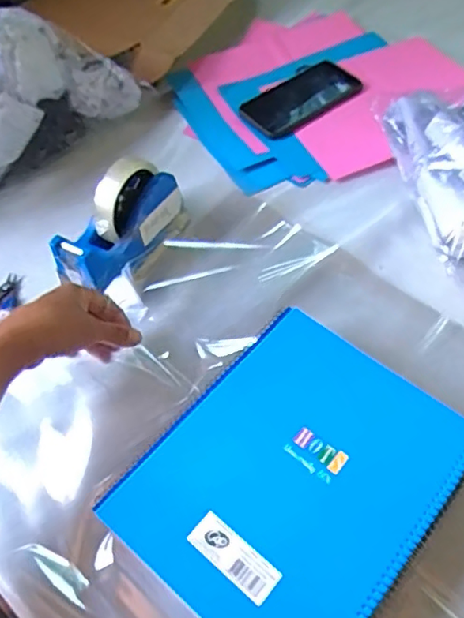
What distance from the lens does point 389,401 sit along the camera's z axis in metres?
0.47

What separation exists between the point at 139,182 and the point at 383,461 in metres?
0.37

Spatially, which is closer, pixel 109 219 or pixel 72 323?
pixel 72 323

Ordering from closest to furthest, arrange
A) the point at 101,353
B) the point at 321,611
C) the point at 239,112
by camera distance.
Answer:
the point at 321,611, the point at 101,353, the point at 239,112

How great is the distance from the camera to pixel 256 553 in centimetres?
40.6

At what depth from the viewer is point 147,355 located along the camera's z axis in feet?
1.80

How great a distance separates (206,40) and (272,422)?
60.1cm

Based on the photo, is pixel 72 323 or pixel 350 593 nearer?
pixel 350 593

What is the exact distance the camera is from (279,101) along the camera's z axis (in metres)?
0.78

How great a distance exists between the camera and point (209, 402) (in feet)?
1.56

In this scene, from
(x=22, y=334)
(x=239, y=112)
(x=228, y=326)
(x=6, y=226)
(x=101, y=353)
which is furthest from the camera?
(x=239, y=112)

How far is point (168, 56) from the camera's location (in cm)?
79.1

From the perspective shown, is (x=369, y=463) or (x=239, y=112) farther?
(x=239, y=112)

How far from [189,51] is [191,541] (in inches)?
26.38

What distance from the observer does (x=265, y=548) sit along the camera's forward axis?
412mm

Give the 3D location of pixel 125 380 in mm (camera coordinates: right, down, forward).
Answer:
(-102, 69, 543)

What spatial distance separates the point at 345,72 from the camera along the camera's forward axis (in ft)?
2.64

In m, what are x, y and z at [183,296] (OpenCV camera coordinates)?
(-0.050, -0.013, 0.592)

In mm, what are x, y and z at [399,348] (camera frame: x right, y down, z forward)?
(176, 42, 577)

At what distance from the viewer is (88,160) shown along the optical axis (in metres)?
0.74

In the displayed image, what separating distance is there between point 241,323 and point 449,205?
0.834 ft

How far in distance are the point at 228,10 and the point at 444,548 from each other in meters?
0.76

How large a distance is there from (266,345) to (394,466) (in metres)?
0.15
